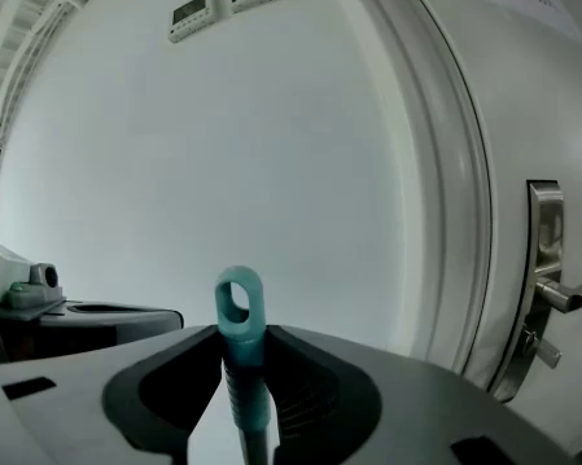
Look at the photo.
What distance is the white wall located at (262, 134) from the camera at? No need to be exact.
Roughly 21 centimeters.
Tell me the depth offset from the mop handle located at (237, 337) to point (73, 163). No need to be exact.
20 centimeters behind.
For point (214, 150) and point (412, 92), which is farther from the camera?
That's point (214, 150).
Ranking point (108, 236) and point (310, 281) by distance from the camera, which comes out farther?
Point (108, 236) is the farther one.
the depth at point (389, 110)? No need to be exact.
Approximately 17 centimeters.
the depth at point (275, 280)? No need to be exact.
It's about 23 centimeters away.
